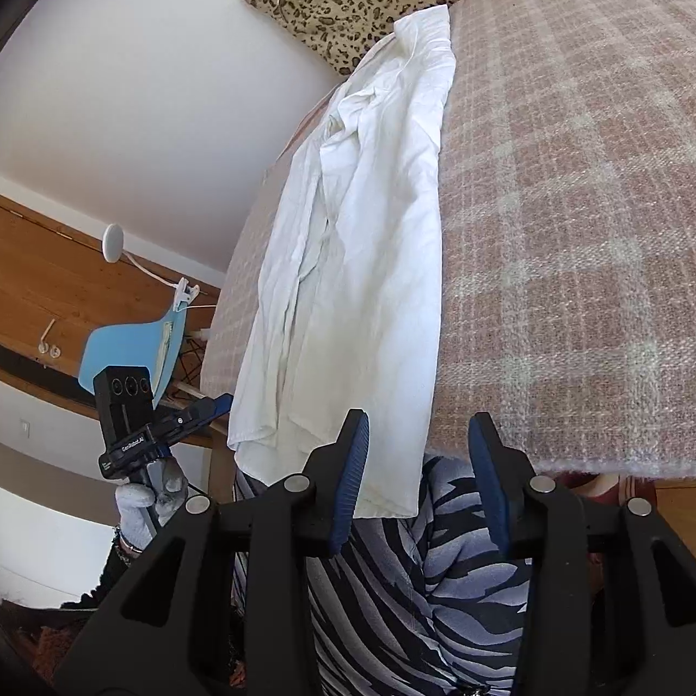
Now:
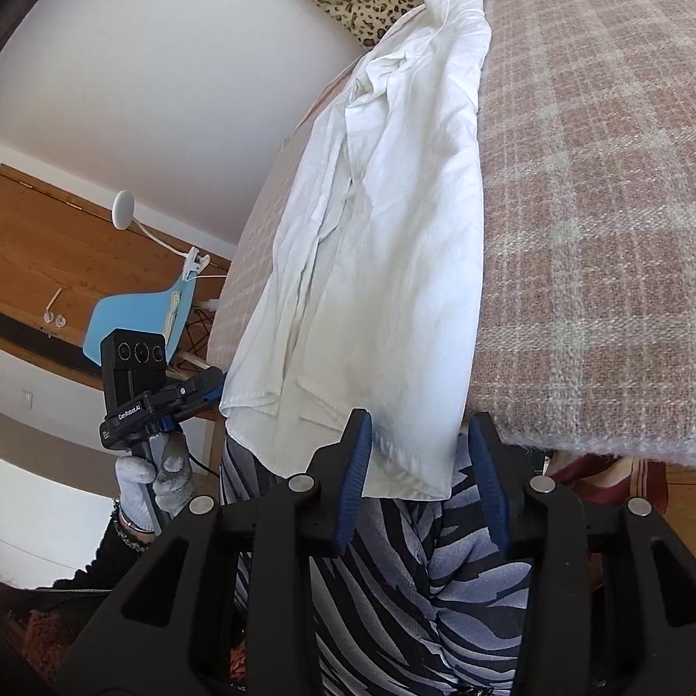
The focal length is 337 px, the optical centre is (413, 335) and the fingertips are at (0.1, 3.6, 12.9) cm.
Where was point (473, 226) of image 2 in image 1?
[431, 271]
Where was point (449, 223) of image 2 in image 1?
[409, 270]
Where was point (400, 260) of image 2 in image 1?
[370, 303]
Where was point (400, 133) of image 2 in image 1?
[370, 174]
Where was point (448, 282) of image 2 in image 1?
[409, 326]
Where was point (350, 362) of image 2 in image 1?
[332, 399]
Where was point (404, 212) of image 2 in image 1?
[373, 256]
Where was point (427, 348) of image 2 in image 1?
[392, 387]
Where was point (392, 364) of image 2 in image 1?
[364, 401]
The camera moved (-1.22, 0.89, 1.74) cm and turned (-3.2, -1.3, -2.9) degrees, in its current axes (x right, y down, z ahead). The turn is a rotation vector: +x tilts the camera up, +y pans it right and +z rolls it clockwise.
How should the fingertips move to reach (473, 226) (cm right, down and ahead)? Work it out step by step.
Same point in image 1: (431, 271)
Lens distortion: too large to triangulate
Depth by eye ≈ 14.1 cm
Right of the camera ≈ 2.6 cm
Down from the camera ≈ -4.8 cm
From the fingertips = (right, down, depth) - fingertips = (2.6, -4.8, 14.1) - (0.1, 3.6, 12.9) = (2.5, -8.4, 1.2) cm
Would the fingertips close on that exact spot? no
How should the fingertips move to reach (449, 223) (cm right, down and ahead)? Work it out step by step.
Same point in image 1: (409, 270)
Lens distortion: small
With the camera's turn undone = (409, 270) rotated by (3.2, 1.3, 2.9) degrees = (420, 250)
Disparity in x = 420 - 449 = -29 px
Pixels from centre = 420 - 413 = 7 px
Depth = (focal length × move right - pixels from centre × move ahead) / disparity = (337 × (-1.22) - 7 × 1.74) / (-29) = (-411.14 - 12.18) / (-29) = -423.32 / (-29) = 14.6 cm
Right of the camera ≈ 1.6 cm
Down from the camera ≈ -5.1 cm
From the fingertips = (right, down, depth) - fingertips = (1.6, -5.1, 14.6) - (0.1, 3.6, 12.9) = (1.5, -8.7, 1.7) cm
Would the fingertips close on that exact spot? no
